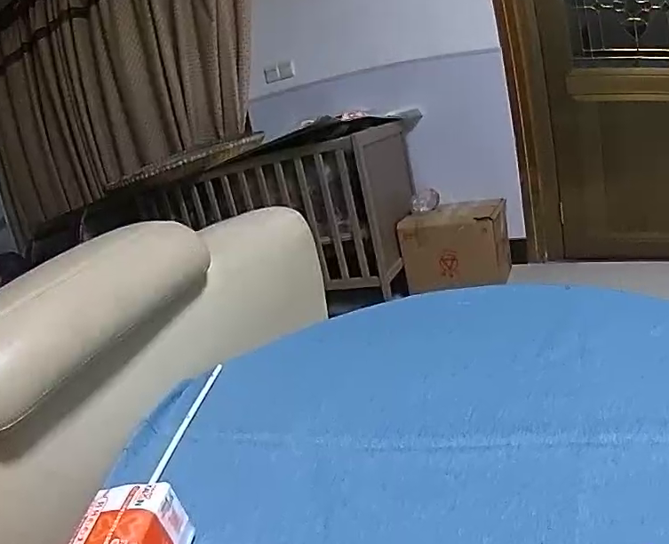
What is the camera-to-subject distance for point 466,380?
25.81 inches

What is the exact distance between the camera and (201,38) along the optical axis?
2.920m

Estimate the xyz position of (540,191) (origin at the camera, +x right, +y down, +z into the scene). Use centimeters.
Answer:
(101.4, -44.1, 261.6)

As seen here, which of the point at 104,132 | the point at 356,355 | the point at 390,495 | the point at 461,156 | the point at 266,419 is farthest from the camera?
the point at 104,132

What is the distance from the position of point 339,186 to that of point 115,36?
2.015 m

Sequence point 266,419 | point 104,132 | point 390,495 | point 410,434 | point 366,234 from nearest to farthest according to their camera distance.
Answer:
1. point 390,495
2. point 410,434
3. point 266,419
4. point 366,234
5. point 104,132

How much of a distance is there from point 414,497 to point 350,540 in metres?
0.076

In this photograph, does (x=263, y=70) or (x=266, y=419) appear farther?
(x=263, y=70)

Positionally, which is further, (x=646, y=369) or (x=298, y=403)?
(x=298, y=403)

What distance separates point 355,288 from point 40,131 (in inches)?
113.56

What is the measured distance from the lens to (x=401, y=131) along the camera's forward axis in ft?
8.725

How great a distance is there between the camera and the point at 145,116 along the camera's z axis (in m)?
3.206

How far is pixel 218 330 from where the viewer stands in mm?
830

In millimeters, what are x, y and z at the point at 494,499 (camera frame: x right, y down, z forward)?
(143, 202, 445)

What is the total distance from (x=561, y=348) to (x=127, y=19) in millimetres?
3364

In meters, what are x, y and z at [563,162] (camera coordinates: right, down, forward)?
(1.113, -0.599, 2.552)

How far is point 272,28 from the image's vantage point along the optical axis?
2.810 meters

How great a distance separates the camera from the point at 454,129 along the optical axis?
104.59 inches

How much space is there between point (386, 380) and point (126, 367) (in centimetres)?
35.0

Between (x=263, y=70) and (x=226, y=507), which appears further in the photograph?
(x=263, y=70)

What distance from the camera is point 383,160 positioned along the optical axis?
2.411 m

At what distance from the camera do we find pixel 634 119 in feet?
7.659

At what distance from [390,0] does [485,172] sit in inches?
40.53
